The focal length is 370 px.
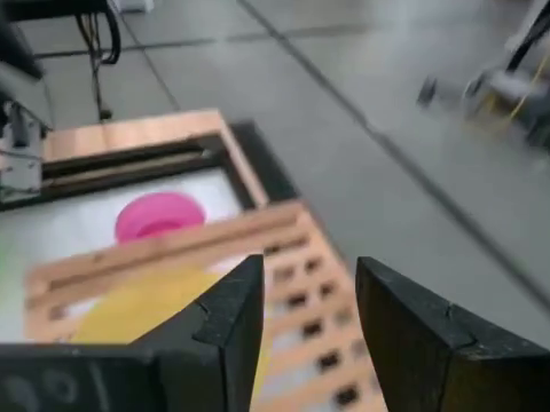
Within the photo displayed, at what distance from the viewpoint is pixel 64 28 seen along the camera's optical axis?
273.7 centimetres

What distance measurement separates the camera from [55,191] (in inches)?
22.47

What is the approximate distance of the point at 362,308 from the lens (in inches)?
3.83

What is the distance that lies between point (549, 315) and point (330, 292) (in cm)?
165.4

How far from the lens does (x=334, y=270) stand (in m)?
0.332

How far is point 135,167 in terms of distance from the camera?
62.7cm

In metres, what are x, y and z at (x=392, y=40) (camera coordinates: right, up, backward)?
(1.051, 1.480, -3.303)

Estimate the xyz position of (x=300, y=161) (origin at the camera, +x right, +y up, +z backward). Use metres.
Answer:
(0.141, 0.239, -2.025)

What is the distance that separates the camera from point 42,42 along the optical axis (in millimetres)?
2539

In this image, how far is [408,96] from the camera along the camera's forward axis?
105.12 inches

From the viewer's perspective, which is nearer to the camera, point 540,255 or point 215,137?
point 215,137

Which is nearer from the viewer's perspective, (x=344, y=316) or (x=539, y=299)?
(x=344, y=316)

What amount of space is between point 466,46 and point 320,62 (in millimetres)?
1554

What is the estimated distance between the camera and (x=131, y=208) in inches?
22.02

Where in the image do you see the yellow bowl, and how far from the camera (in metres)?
(154, 309), 0.260 metres

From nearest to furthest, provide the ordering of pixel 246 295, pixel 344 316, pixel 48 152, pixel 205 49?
pixel 246 295 → pixel 344 316 → pixel 48 152 → pixel 205 49

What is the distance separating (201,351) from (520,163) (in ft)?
8.776

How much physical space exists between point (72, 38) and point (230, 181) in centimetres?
268.6
